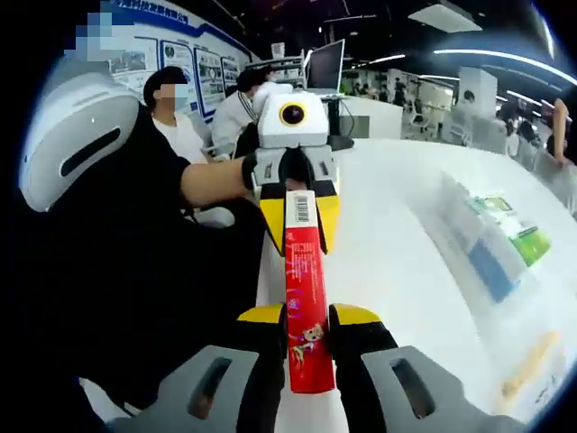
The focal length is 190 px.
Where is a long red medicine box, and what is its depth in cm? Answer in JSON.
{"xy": [307, 315], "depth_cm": 10.0}
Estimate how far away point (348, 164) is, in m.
0.404
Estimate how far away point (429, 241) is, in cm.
21.7
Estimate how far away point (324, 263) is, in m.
0.209
